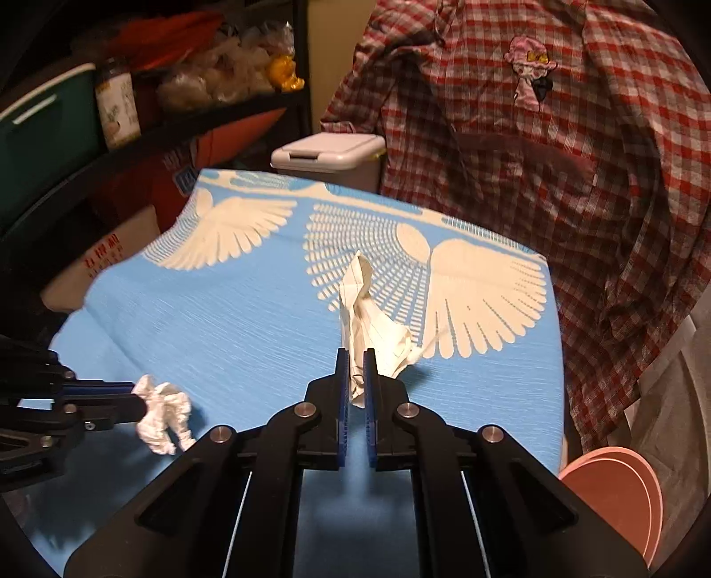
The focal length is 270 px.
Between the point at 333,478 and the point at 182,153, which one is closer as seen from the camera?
the point at 333,478

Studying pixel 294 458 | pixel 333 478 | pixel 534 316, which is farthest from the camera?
pixel 534 316

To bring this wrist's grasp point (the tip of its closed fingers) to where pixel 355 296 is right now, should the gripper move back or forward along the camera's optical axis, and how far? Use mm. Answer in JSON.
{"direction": "forward", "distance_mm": 24}

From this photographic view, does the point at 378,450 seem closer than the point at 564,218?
Yes

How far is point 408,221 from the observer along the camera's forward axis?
0.961 feet

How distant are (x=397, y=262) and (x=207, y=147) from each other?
17.30 inches

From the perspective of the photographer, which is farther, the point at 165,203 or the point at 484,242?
the point at 165,203

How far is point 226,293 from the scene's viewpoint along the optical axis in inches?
9.12

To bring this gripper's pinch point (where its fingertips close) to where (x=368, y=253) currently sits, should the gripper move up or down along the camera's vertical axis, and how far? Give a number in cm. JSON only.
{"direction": "up", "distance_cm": 7.4}

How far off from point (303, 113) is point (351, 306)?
674 mm

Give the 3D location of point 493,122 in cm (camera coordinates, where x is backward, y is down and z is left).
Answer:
(-40.3, -32.6, -26.5)

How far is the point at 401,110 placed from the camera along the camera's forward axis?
20.18 inches

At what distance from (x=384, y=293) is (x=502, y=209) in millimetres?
416

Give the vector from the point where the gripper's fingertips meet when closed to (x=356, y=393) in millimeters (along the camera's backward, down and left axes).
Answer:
(-1, 15, 1)

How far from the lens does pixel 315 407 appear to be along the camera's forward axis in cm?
7.8

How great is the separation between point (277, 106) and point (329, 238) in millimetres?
454

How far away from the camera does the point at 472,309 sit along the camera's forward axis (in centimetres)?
21.8

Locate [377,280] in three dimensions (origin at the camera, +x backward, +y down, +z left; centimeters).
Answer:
(-24.5, -1.0, -1.9)

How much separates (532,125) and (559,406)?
0.45 m

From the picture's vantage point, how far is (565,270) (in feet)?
1.35

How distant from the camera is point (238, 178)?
1.133 feet

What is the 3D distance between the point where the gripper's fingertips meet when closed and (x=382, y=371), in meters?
0.02

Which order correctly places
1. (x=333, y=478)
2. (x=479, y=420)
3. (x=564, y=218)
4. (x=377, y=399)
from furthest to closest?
(x=564, y=218), (x=479, y=420), (x=333, y=478), (x=377, y=399)

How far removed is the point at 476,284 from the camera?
0.24 m

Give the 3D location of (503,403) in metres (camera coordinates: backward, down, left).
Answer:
(-0.152, 0.075, -0.098)

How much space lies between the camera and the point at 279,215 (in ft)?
1.01

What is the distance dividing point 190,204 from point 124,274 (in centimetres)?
15.1
